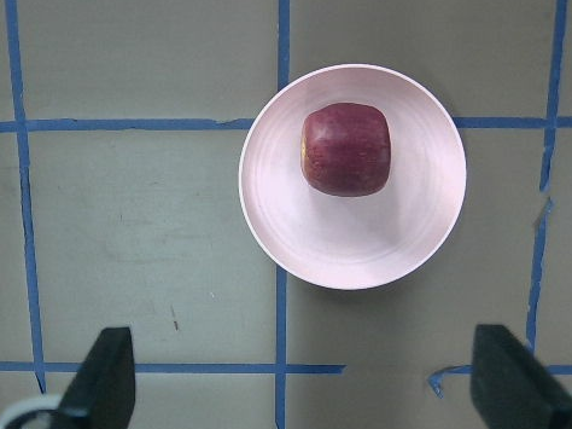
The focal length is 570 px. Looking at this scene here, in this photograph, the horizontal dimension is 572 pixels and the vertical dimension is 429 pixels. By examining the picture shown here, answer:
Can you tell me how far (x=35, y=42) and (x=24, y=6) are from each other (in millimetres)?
32

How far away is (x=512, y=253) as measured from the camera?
539mm

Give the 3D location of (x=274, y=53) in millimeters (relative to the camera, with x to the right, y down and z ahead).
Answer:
(-10, -143, 499)

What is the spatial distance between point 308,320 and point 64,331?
0.238 m

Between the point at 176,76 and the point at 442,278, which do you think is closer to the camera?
the point at 176,76

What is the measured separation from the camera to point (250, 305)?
0.545 metres

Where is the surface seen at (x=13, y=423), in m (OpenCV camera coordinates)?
(-0.048, 0.037, 0.097)

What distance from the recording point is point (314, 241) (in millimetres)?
525

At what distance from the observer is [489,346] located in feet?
0.449

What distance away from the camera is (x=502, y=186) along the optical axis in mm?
526

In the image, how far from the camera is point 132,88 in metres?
0.502

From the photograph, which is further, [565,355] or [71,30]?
[565,355]

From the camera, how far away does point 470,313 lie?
1.806 ft

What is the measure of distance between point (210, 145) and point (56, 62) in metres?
0.157

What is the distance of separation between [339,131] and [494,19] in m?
0.186

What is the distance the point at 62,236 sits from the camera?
527mm

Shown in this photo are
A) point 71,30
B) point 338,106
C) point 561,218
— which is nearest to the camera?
point 338,106

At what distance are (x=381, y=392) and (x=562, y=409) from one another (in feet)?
1.564

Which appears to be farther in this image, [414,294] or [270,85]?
[414,294]

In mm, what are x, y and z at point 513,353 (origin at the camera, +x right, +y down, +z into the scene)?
(51, 31, 129)

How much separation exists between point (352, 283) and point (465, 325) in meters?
0.126

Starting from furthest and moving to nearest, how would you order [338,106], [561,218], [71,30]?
[561,218]
[71,30]
[338,106]

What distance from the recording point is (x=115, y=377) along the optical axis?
12.6 cm
